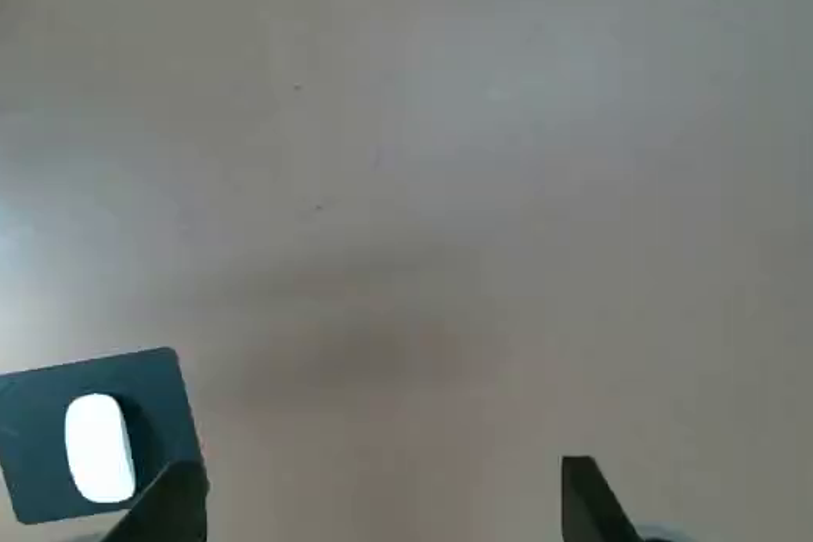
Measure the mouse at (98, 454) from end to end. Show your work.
Physical size ≈ 11.2 cm
Opposite edges: (88, 394), (108, 504)
Size in pixels = √((108 − 88)² + (504 − 394)²) = 112 px
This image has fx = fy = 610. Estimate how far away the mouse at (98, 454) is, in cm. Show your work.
Distance = focal length × physical size / size in pixels = 610 × 11.2 / 112 = 61.0 cm
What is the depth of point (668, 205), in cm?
57.3
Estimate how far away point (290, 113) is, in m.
0.565
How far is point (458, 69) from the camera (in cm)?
55.6
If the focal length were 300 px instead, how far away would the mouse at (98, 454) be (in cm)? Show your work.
Distance = focal length × physical size / size in pixels = 300 × 11.2 / 112 = 30.0 cm
